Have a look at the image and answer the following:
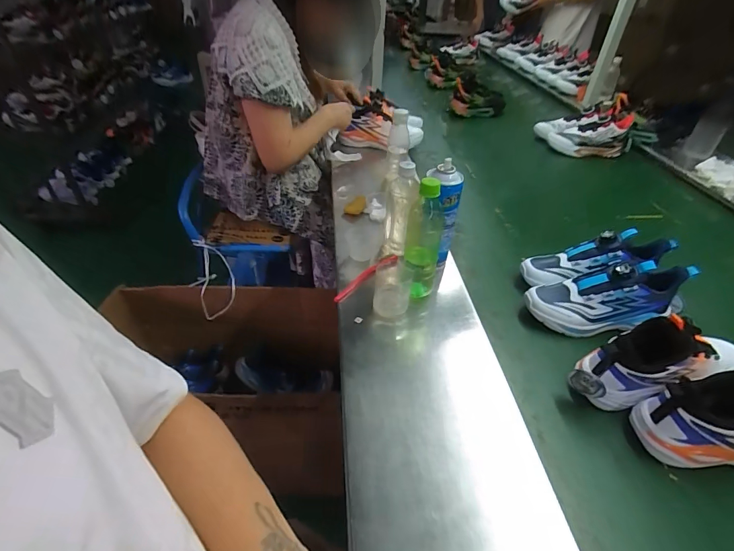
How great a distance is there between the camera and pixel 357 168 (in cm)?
112.1

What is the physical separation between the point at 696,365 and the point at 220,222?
3.580 ft

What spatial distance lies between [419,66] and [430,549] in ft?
7.262

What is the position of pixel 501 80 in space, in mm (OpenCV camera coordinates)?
(721, -1040, 2084)

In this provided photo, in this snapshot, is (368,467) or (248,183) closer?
(368,467)

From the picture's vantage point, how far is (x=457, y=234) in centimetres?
89.8

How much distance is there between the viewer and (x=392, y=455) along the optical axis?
1.540 feet

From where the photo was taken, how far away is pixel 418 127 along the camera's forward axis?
1232 millimetres

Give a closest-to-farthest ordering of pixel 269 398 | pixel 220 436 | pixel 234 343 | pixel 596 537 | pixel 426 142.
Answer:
pixel 220 436, pixel 596 537, pixel 269 398, pixel 234 343, pixel 426 142

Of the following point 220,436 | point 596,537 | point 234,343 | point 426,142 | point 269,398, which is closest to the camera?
point 220,436

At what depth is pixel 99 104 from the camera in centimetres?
230.0

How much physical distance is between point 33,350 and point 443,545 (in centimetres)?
39.8

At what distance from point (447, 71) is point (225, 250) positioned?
133.5 centimetres

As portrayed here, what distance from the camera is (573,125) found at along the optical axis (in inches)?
50.10

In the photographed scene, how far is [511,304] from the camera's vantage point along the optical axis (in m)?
0.727

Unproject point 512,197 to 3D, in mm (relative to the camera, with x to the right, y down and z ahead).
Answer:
(440, -235, 1179)

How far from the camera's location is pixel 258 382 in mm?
1230

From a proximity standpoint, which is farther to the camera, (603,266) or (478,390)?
(603,266)

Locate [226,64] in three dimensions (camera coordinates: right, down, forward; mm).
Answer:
(-329, -494, 911)

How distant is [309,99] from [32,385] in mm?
985

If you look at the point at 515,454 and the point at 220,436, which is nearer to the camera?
the point at 220,436

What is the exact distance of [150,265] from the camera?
7.112ft

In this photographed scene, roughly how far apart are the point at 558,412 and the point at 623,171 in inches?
38.87
